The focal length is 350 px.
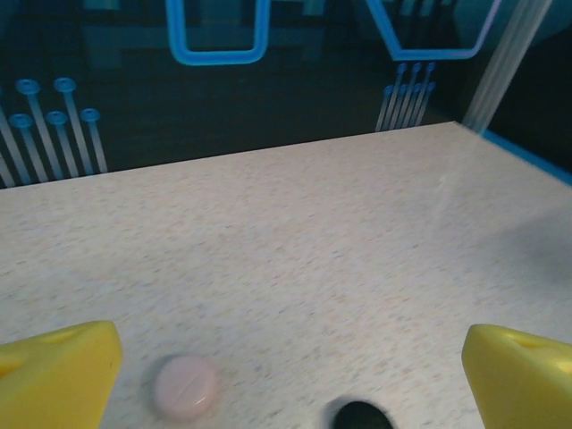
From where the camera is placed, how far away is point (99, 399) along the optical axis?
8.5 cm

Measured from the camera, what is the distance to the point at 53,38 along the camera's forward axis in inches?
14.99

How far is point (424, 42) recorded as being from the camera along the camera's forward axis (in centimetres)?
62.0

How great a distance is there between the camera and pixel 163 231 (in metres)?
0.41

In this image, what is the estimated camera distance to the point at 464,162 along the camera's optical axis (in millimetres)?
640

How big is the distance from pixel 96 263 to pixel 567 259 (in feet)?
1.91

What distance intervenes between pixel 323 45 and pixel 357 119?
0.17m

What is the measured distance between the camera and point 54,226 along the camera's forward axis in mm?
400

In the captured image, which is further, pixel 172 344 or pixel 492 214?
pixel 492 214

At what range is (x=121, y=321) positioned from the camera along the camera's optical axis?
31.8 cm

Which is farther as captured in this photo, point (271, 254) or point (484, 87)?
point (484, 87)

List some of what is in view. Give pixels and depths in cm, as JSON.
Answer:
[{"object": "black round case", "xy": [362, 416], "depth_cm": 26.2}, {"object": "pale pink round case", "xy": [186, 387], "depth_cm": 26.1}]

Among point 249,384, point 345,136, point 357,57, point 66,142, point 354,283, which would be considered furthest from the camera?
point 345,136

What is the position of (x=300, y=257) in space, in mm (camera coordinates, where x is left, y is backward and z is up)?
(-17, -405, -51)

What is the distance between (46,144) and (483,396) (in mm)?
519

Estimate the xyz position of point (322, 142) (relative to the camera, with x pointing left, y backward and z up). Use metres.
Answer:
(-0.067, -0.639, 0.131)

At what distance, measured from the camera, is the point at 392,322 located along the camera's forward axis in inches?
13.75

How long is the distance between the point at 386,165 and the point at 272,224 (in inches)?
10.29
